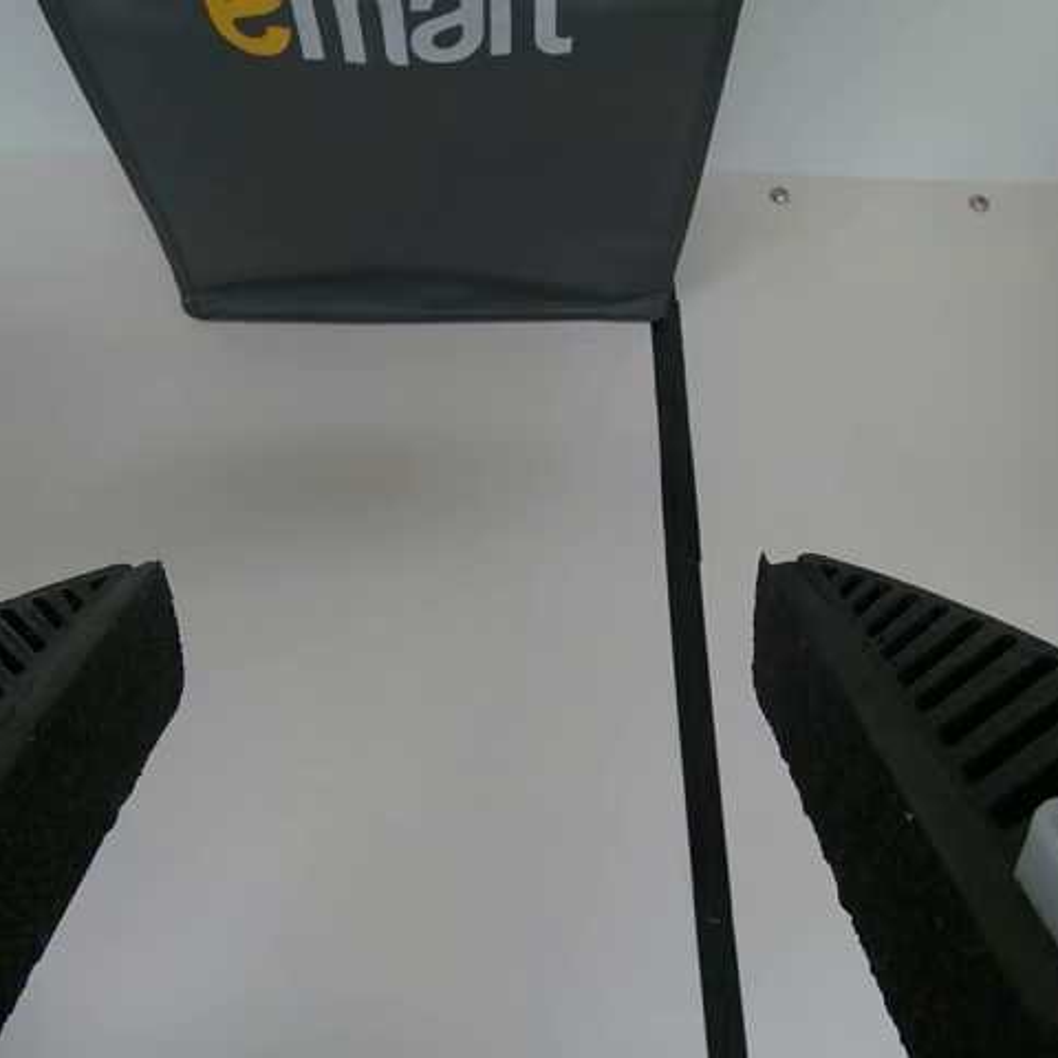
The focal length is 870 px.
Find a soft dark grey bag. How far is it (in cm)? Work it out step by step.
Position in the image: (338, 159)
Opposite edges: (122, 159), (702, 159)
Apparent size = 702 - 122 = 580 px
Actual size: about 28.9 cm
Distance = focal length * actual size / apparent size = 870 * 28.9 / 580 = 43.4 cm
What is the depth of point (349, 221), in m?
0.45
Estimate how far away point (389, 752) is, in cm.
42.2
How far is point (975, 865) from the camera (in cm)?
6.6
